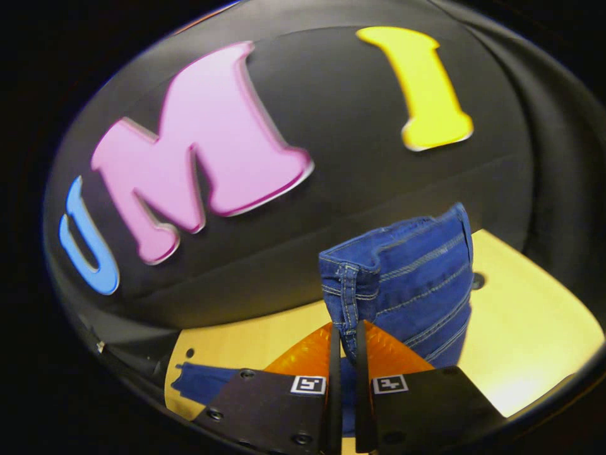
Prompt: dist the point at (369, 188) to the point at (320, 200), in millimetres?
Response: Somewhere around 90 mm.

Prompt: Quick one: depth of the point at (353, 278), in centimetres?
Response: That's 11.0 cm.

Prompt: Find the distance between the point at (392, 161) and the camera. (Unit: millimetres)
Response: Roughly 312 mm.

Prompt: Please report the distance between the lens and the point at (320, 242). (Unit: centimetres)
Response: Estimated at 39.2 cm.

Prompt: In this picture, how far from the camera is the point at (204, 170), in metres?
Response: 0.300 m from the camera.

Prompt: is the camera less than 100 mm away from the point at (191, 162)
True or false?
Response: false

